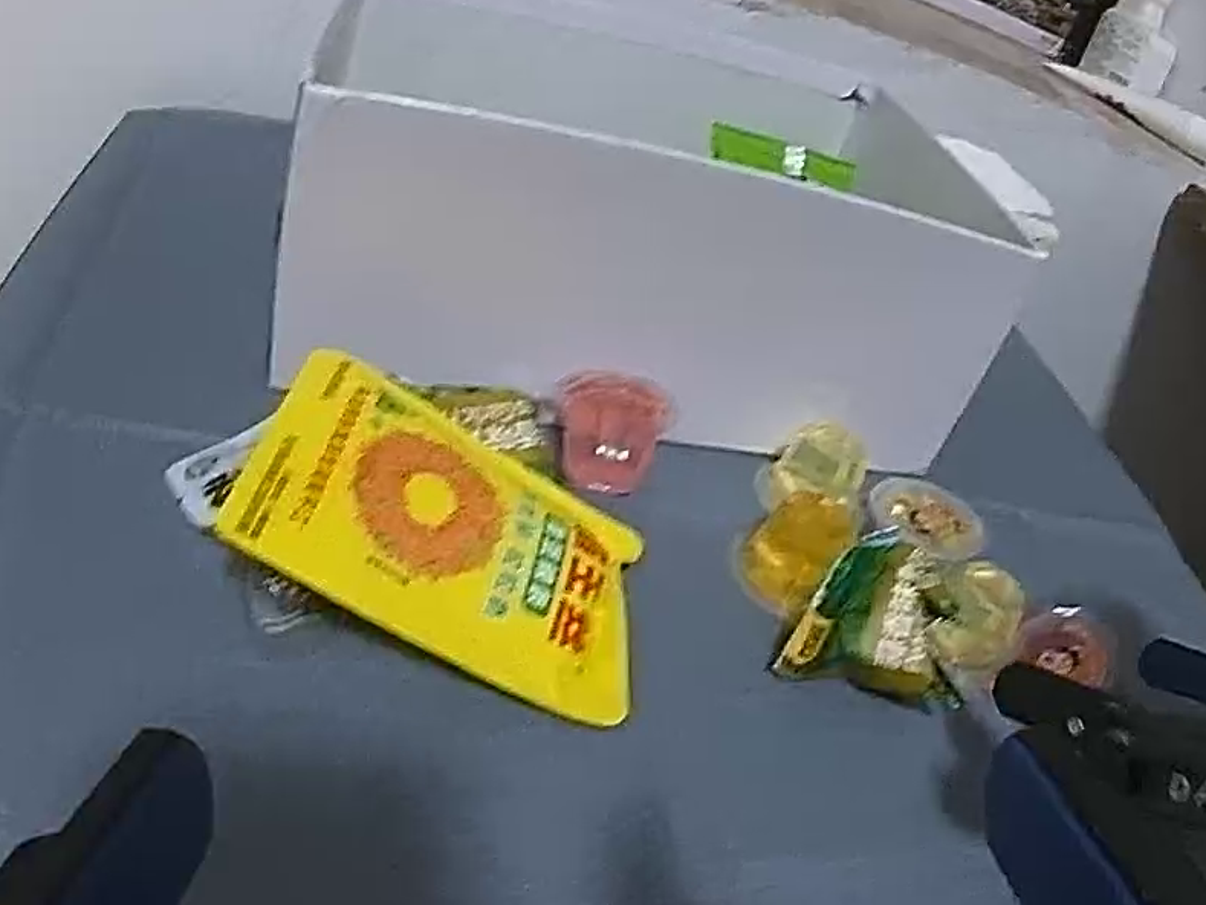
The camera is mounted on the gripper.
What is the position of the yellow packet expressed in the camera frame? Axes: x right, y up, z backward. Answer in cm. [-4.7, -2.1, -26.5]
From the gripper camera's point of view, where exactly is the pink jelly cup? Please answer with x, y, z in cm using the axes x right, y up, z backward. [0.4, 1.2, -34.2]
